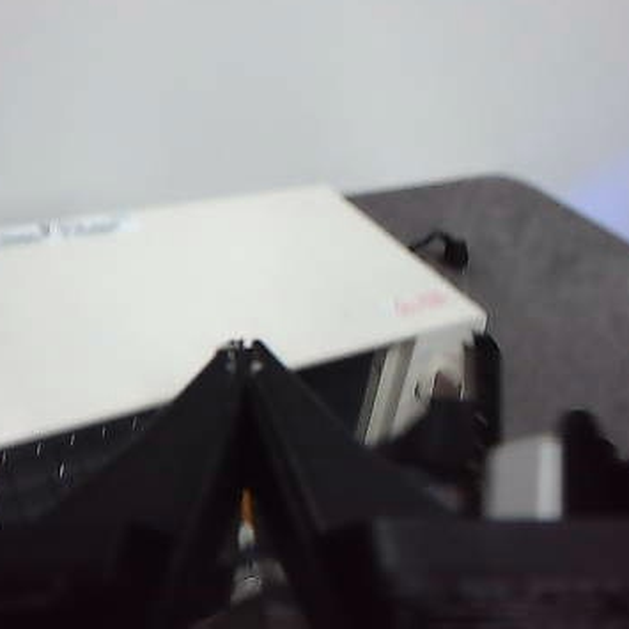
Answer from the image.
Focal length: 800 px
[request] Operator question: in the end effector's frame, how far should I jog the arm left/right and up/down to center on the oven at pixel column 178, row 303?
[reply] 4.4cm to the left, 17.1cm down
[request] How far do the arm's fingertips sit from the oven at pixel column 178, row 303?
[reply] about 40.1cm
